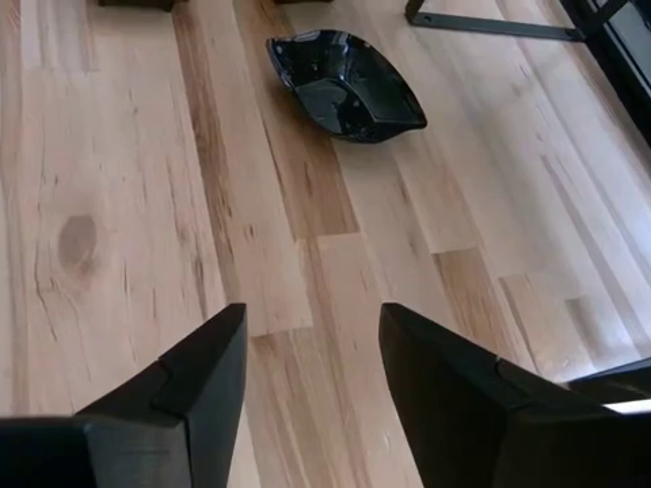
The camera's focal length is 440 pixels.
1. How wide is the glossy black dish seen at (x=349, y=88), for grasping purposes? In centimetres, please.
8.5
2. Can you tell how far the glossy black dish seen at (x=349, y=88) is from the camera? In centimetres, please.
28.3
